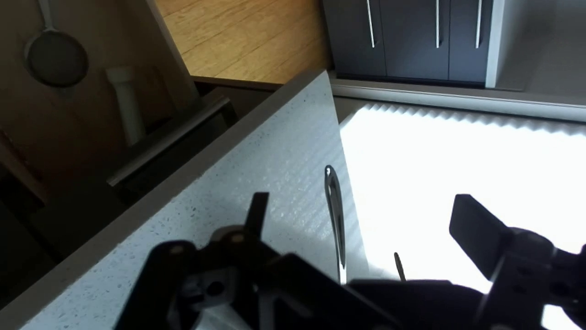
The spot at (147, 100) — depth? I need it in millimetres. 640 millimetres
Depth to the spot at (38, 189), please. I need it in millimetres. 456 millimetres
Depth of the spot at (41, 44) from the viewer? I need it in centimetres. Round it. 48 centimetres
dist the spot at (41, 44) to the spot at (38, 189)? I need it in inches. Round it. 8 inches
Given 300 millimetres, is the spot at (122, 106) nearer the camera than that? no
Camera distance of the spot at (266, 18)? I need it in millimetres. 2470 millimetres
